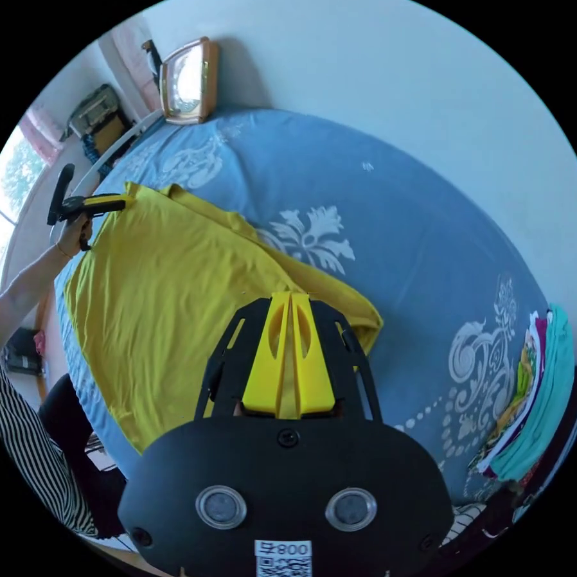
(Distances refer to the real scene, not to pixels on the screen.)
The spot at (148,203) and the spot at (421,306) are 64.7 centimetres apart.
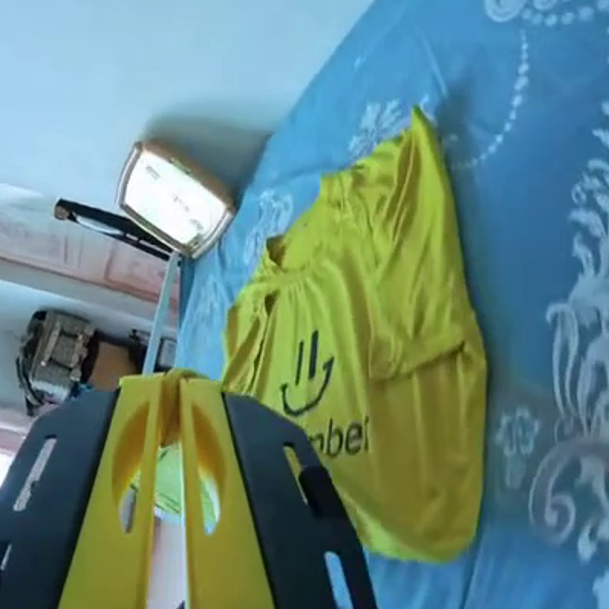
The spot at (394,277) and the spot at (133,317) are 264.0 centimetres apart.
